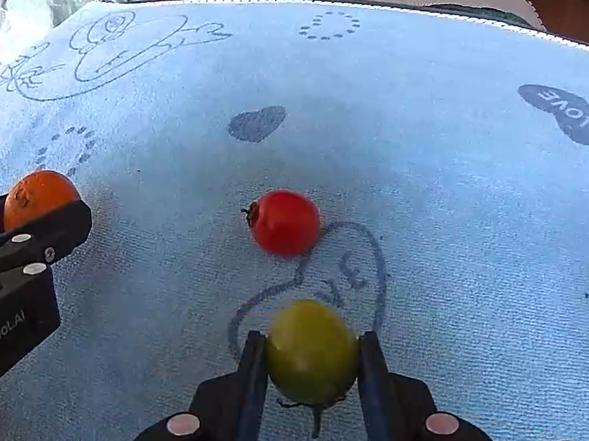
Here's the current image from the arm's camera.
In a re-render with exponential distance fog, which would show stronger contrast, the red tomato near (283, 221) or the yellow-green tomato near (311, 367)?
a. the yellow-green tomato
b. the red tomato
a
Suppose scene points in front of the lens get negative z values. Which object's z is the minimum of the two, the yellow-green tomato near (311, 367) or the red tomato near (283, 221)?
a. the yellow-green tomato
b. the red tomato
b
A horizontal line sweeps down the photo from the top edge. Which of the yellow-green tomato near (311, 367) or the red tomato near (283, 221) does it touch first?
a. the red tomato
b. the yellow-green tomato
a
